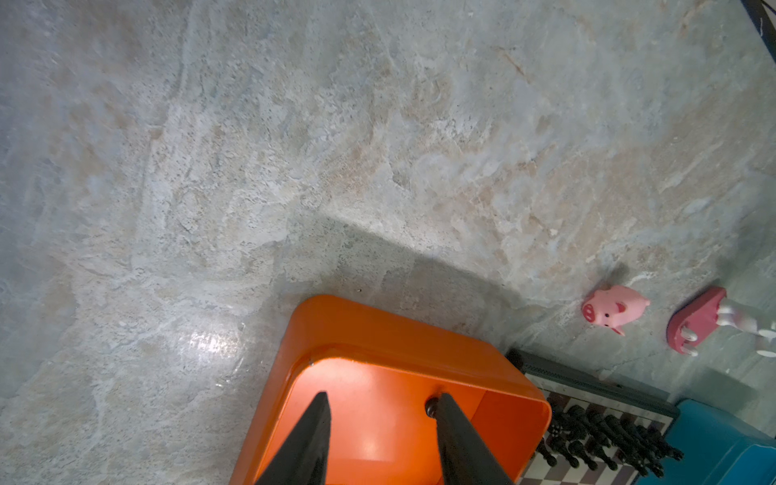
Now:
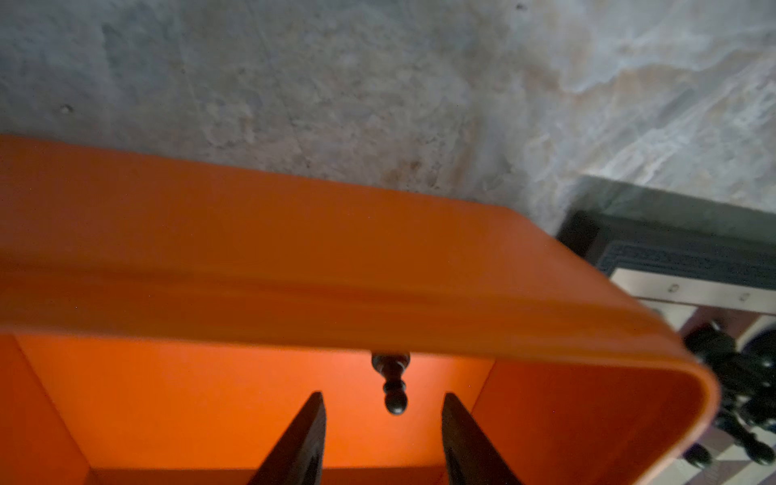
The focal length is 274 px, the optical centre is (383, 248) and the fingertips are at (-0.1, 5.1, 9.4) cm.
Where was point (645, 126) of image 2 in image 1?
[533, 321]
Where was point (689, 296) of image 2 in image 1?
[547, 387]
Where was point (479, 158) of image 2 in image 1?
[483, 325]
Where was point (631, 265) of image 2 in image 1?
[530, 372]
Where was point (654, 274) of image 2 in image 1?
[537, 376]
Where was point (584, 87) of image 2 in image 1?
[517, 307]
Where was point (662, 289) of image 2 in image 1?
[539, 383]
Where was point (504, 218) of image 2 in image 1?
[487, 346]
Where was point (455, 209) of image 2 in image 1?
[472, 341]
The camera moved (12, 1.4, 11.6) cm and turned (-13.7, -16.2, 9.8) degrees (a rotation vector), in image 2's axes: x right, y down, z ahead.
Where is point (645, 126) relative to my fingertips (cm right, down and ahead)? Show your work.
Same point in image 1: (533, 321)
Lens distortion: small, but non-square pixels can throw off triangulation
Depth ≈ 8.5 cm
Right of the camera ≈ 8.2 cm
Down from the camera ≈ -3.6 cm
From the fingertips = (right, down, depth) - fingertips = (8.2, -3.6, 8.5) - (-0.1, 5.1, 9.4) = (8.3, -8.7, -0.9) cm
Would closing now pinch that exact spot? no
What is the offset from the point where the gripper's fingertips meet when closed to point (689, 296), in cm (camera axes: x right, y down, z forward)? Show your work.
Same point in image 1: (547, 387)
Lens distortion: small, but non-square pixels can throw off triangulation
Depth ≈ 9.6 cm
Right of the camera ≈ 10.9 cm
Down from the camera ≈ 1.6 cm
From the fingertips = (right, down, depth) - fingertips = (10.9, 1.6, 9.6) - (-0.1, 5.1, 9.4) = (11.0, -3.5, 0.2) cm
Would closing now pinch that exact spot? no
